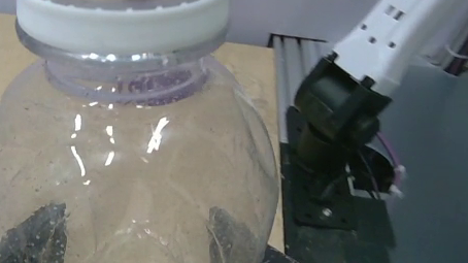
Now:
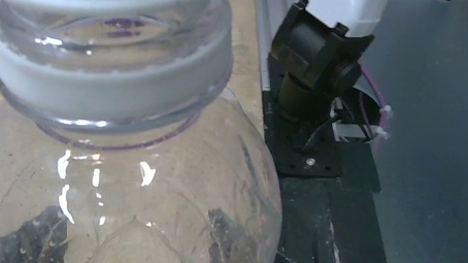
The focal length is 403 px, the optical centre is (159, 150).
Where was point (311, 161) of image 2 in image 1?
[327, 212]
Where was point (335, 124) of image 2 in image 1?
[350, 179]
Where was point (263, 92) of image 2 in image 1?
[281, 144]
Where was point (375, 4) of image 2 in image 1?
[399, 66]
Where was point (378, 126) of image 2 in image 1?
[393, 184]
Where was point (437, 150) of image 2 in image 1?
[451, 213]
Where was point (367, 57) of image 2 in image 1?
[381, 120]
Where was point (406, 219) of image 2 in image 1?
out of view
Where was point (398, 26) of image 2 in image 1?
[410, 95]
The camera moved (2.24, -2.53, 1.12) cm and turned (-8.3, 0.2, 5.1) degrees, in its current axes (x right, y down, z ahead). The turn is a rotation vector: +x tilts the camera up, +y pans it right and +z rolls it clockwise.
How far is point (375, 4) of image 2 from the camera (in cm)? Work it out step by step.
In image 1: (399, 66)
Lens distortion: small
With the camera's turn undone = (399, 66) rotated by (8.3, -0.2, -5.1) degrees = (397, -19)
Parallax in y = -19 - 4 = -23 px
Pixels from centre = -19 - 150 = -169 px
Depth = (focal length × move down - pixels from centre × move ahead) / parallax = (403 × (-2.53) - (-169) × 1.12) / (-23) = (-1019.59 - (-189.28)) / (-23) = -830.31 / (-23) = 36.1 cm
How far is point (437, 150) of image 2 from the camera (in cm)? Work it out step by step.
In image 1: (451, 213)
Lens distortion: too large to triangulate
Depth by eye ≈ 46.8 cm
